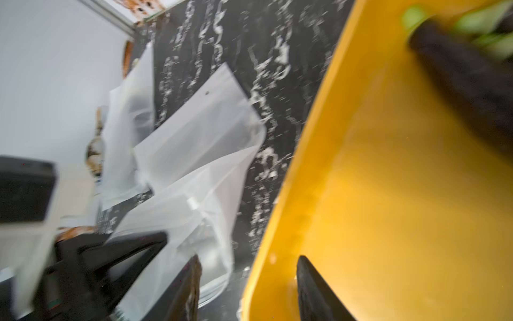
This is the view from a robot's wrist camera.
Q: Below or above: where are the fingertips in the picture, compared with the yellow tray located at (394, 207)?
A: below
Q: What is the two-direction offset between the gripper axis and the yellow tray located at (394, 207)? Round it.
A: right 0.13 m, then down 0.02 m
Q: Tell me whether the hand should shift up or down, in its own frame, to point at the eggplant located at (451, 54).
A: up
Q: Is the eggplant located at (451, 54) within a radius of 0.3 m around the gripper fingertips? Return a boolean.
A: true
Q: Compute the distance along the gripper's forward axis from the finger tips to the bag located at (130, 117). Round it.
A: around 0.34 m
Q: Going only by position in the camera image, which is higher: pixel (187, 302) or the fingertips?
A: the fingertips
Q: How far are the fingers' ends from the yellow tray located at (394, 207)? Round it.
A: around 0.15 m
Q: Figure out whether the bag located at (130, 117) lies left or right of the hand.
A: left
